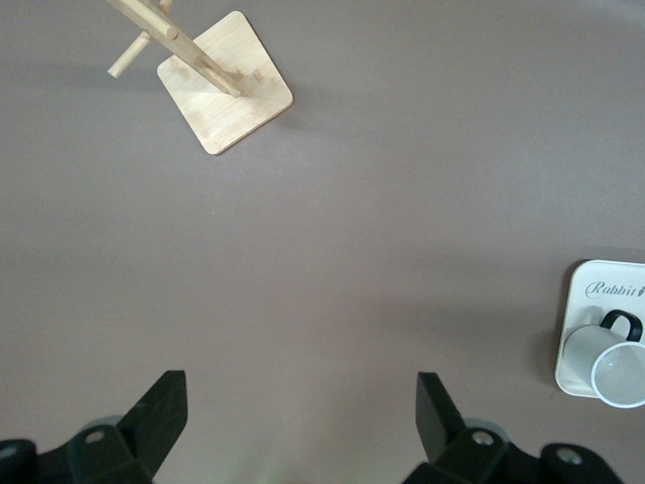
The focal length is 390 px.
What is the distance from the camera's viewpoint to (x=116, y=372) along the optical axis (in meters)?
0.679

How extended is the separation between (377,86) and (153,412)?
0.569 m

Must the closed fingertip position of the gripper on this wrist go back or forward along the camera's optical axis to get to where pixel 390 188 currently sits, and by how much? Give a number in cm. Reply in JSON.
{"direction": "forward", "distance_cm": 44.4}

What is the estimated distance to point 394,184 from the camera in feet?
1.990

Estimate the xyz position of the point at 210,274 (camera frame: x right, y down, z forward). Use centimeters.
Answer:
(-19.1, 4.7, 64.6)

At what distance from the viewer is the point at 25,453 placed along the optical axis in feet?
0.319

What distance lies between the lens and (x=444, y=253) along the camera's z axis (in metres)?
0.614

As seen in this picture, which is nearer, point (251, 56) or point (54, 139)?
point (251, 56)

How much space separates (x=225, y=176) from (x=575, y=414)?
2.253ft

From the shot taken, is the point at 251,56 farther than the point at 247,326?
No

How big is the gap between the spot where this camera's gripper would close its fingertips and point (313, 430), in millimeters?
560

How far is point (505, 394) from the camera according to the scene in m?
0.634

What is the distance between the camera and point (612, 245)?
59.4 centimetres

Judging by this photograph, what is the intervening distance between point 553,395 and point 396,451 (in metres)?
0.273

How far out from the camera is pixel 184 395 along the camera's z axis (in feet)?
0.505

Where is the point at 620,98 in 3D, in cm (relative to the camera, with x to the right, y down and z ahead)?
(43.0, -21.6, 56.5)

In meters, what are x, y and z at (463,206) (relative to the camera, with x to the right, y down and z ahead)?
(0.213, -0.062, 0.603)

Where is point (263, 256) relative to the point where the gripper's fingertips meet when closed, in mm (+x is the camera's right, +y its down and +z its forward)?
(-91, -45, 471)

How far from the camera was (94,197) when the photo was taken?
2.110 feet

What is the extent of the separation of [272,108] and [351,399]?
1.602 feet

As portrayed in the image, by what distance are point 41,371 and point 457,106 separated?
833 millimetres

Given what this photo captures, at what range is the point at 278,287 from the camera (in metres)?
0.640

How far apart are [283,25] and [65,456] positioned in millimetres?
623

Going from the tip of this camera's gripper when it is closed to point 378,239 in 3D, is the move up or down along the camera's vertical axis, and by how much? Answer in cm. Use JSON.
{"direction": "up", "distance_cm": 7.3}

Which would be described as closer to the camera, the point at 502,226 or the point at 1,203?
the point at 502,226
